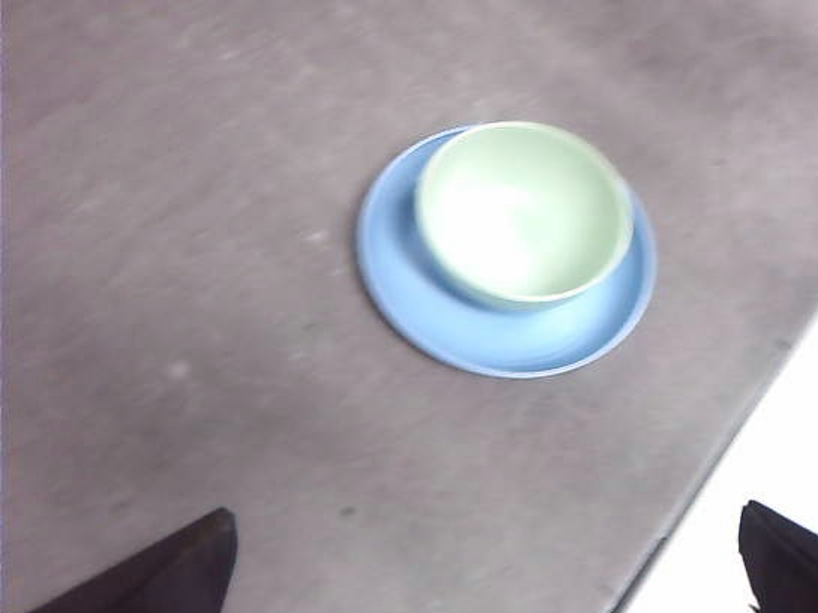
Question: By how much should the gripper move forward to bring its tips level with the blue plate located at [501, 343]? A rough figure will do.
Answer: About 32 centimetres.

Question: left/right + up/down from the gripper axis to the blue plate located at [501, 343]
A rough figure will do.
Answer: Right by 1 centimetre / down by 8 centimetres.

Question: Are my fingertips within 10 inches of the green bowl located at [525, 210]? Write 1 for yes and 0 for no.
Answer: 0

